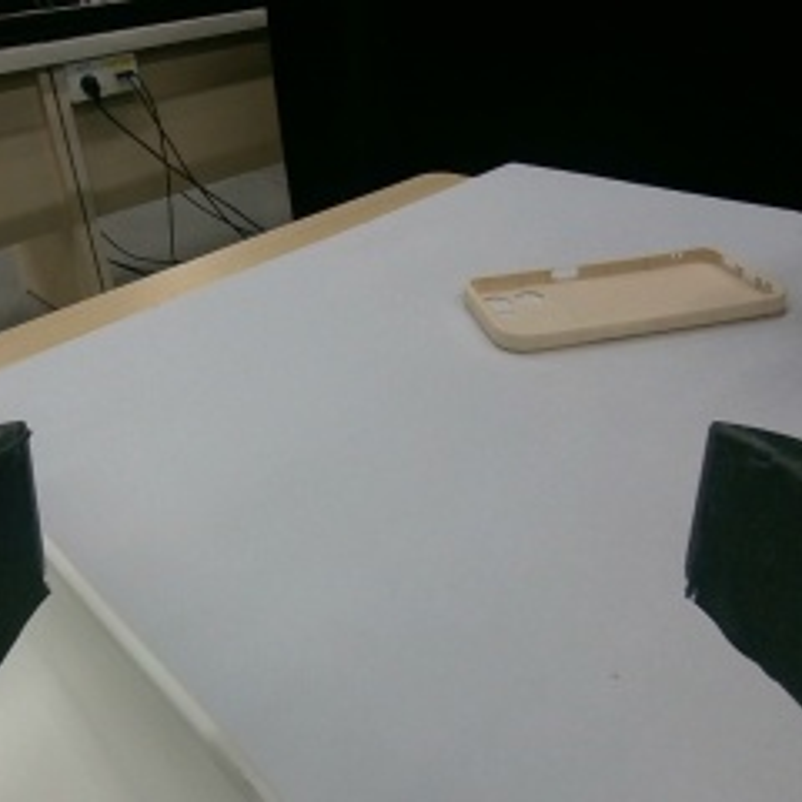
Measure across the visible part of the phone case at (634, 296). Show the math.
Actual size ≈ 18.0 cm
Edge pixels: (478, 317), (769, 279)
Size in pixels = √((769 - 478)² + (317 - 279)²) = 293 px
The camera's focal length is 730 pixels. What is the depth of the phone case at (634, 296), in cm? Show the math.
Distance = focal length · actual size / size in pixels = 730 · 18.0 / 293 = 44.8 cm
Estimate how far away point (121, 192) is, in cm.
176.5
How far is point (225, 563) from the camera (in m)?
0.283
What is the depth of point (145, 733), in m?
0.153
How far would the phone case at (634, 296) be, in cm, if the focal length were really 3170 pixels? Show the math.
Distance = focal length · actual size / size in pixels = 3170 · 18.0 / 293 = 194.7 cm
